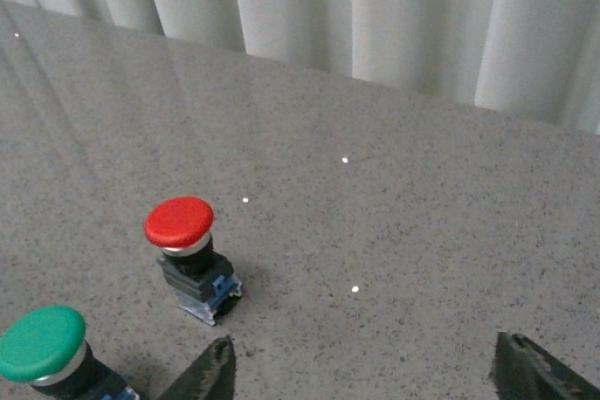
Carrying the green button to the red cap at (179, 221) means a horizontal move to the right in the frame.
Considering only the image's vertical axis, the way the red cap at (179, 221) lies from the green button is up.
